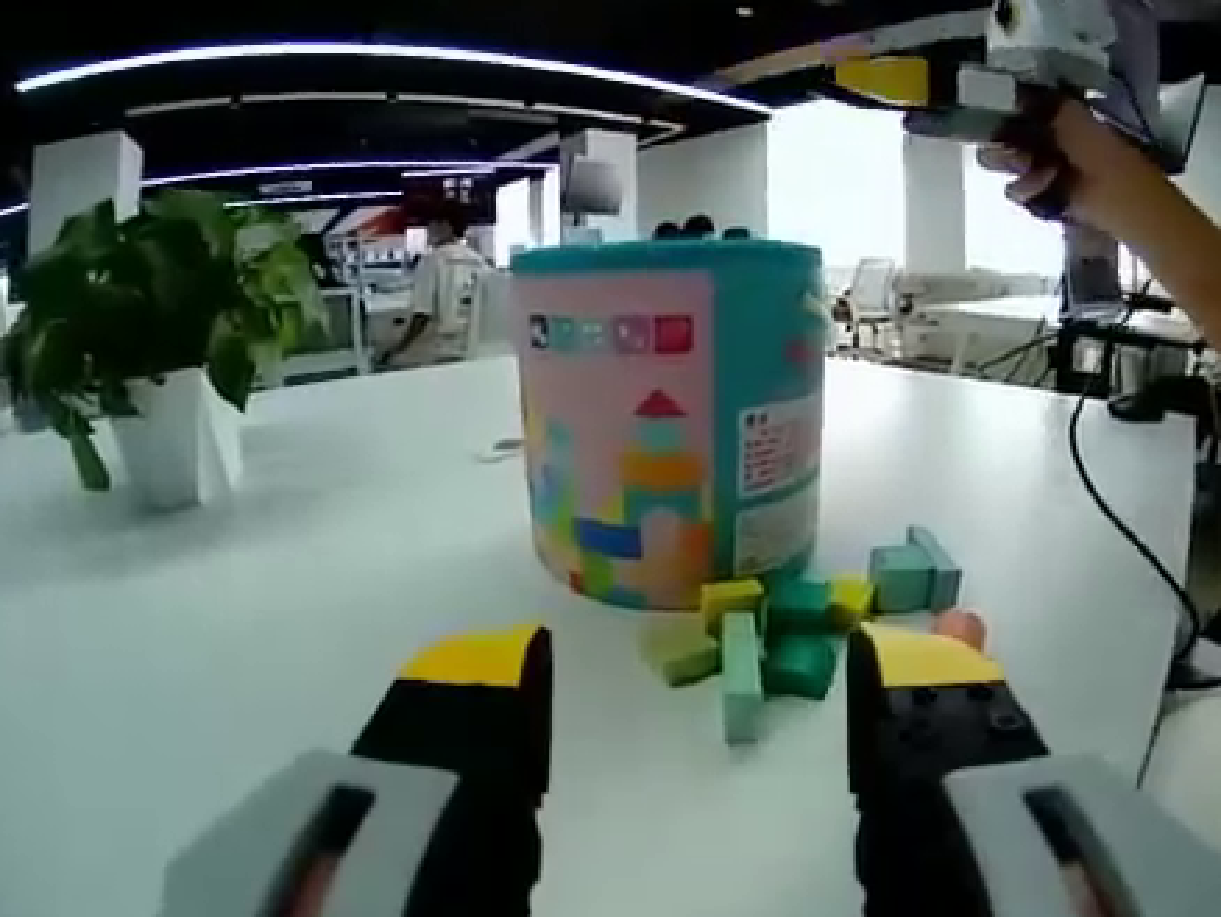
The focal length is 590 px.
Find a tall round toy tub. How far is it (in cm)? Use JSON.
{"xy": [667, 355], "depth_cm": 28.9}
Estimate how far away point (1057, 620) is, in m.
0.271
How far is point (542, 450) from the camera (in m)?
0.337
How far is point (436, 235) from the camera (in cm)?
301.7
